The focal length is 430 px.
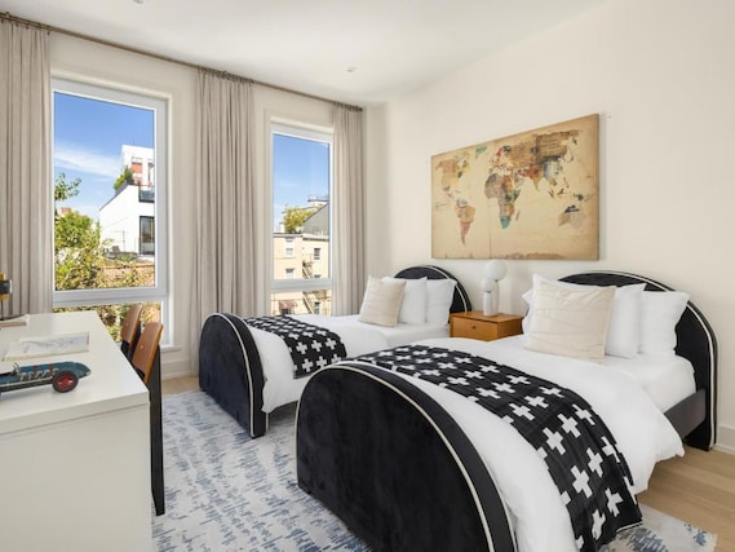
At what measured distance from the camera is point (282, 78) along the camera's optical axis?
160 inches

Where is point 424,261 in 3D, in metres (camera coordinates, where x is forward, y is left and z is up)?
(4.37, -0.57, 0.15)

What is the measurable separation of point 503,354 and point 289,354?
4.28 ft

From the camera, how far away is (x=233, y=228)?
3972 millimetres

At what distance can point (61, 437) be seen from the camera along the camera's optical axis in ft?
2.97

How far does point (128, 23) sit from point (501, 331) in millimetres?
3595

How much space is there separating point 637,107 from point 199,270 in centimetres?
358

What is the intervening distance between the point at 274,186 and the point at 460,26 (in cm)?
230

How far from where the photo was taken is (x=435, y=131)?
419 centimetres

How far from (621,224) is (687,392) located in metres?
1.11

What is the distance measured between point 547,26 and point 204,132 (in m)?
2.94

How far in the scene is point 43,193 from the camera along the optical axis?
3.09 metres

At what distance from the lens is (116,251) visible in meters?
3.60

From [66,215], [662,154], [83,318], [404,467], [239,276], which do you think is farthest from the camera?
[239,276]

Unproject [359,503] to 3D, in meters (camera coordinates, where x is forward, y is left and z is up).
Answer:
(1.63, 0.03, -0.87)

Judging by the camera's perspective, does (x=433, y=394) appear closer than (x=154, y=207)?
Yes

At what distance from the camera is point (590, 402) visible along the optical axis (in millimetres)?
1753

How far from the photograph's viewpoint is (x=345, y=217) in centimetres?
479

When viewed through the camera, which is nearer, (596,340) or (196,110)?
(596,340)

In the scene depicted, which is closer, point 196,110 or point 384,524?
point 384,524

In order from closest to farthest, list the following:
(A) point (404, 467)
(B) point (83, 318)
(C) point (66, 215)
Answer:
(A) point (404, 467), (B) point (83, 318), (C) point (66, 215)

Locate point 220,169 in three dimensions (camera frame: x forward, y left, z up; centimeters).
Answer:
(391, 137, 99)

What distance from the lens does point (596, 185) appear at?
3.01 meters
